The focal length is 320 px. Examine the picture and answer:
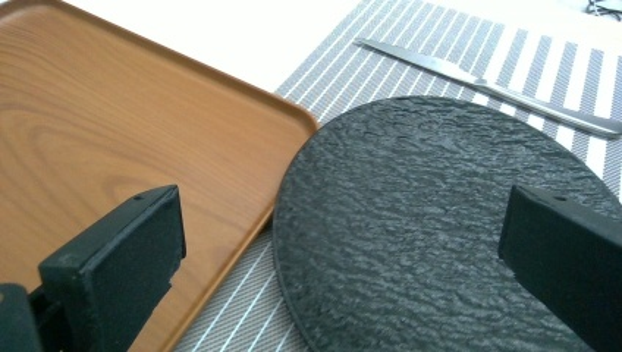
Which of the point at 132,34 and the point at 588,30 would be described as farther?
the point at 588,30

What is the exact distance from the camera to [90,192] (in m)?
0.218

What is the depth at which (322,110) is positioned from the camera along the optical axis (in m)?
0.265

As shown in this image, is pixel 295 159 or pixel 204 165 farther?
pixel 204 165

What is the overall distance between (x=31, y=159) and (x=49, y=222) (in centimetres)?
6.2

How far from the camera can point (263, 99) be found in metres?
0.260

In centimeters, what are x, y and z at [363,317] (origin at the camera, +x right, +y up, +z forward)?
(2.7, -7.3, 16.3)

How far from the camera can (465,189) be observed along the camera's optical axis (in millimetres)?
208

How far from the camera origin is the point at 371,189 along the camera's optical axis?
20.6cm

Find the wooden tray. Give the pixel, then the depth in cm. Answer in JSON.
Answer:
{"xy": [110, 125], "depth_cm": 25.2}

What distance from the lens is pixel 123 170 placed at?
228mm

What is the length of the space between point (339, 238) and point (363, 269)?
2.2 centimetres

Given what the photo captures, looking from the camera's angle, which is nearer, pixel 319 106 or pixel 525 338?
pixel 525 338

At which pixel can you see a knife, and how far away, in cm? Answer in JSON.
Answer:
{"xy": [492, 88], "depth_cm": 27.1}

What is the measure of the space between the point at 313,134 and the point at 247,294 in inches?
4.35

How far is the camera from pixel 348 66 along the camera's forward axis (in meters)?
0.295

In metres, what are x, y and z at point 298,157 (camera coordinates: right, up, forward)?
(-0.008, 0.012, 0.210)

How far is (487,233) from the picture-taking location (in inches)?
7.54

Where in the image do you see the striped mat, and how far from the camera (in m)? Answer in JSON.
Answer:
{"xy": [352, 72], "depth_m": 0.291}

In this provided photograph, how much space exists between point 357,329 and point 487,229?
10.1 centimetres
